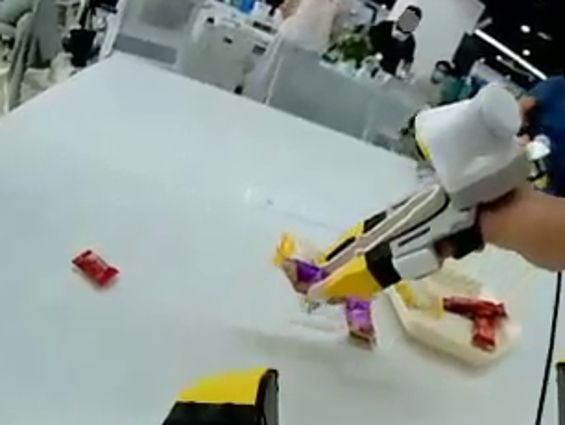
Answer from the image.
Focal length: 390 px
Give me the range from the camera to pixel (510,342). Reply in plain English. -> Pixel (510,342) is at a depth of 18.1 inches.
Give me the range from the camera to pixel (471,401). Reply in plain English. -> Pixel (471,401) is at a depth of 14.4 inches.
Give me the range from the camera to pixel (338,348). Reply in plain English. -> Pixel (338,348) is at a depth of 15.6 inches.
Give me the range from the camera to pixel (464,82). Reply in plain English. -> Pixel (464,82) is at a depth of 150.7 inches.
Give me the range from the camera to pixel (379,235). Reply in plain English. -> Pixel (379,235) is at a depth of 12.5 inches.
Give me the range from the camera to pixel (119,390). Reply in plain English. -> Pixel (119,390) is at a depth of 10.6 inches.
